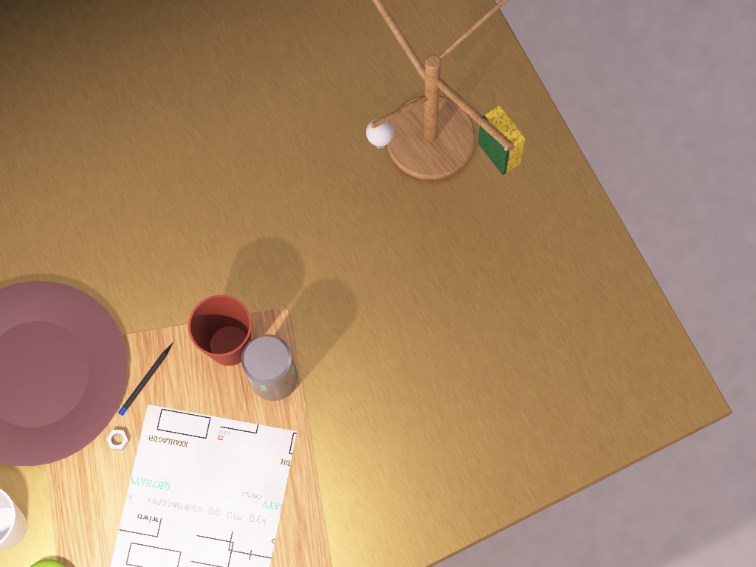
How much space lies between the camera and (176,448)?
6.582 ft

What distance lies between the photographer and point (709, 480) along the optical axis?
268.2 cm

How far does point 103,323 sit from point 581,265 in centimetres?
67.4

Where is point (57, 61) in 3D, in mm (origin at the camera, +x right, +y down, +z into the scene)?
(-475, -328, 2174)

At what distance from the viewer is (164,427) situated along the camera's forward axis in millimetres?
2014

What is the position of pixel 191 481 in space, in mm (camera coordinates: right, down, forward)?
(-253, 269, 1993)

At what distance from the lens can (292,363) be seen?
193.6 cm

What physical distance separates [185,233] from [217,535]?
0.431 metres

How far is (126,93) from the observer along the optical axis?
7.077ft

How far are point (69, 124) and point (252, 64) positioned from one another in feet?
0.923

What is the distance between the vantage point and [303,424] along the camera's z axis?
2.012 metres

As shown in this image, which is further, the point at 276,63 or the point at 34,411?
the point at 276,63

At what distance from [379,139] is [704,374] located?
21.78 inches

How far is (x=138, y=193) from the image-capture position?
211.3cm

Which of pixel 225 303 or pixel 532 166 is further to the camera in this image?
pixel 532 166

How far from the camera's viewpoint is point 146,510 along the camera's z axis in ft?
6.507
